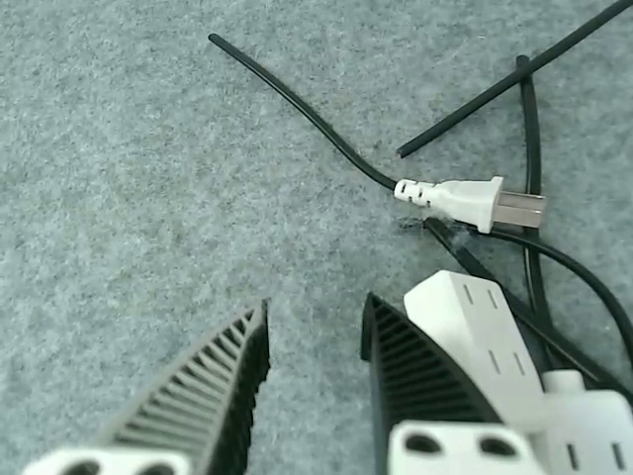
Q: Say the depth of the white outlet socket at (470, 322).
Options: 0.069 m | 0.136 m | 0.035 m | 0.267 m
A: 0.136 m
Q: Give me the range from the camera to point (40, 240).
Options: 0.417 m | 0.211 m | 0.823 m | 0.107 m
A: 0.211 m
Q: How far is the loose two-prong plug at (464, 200) from where the picture was taken?
Options: 0.162 m | 0.097 m | 0.035 m | 0.059 m
A: 0.162 m
Q: Based on this photo, what's the distance between the loose two-prong plug at (464, 200) and the white outlet socket at (470, 322)?
Options: 0.077 m | 0.123 m | 0.030 m | 0.048 m
A: 0.048 m
Q: what is distance of point (405, 163) to the camera
Options: 0.190 m | 0.333 m | 0.583 m
A: 0.190 m
Q: Estimate how far point (405, 163) lies from point (484, 129) in the physical scene.
Options: 0.063 m | 0.020 m | 0.036 m
A: 0.036 m
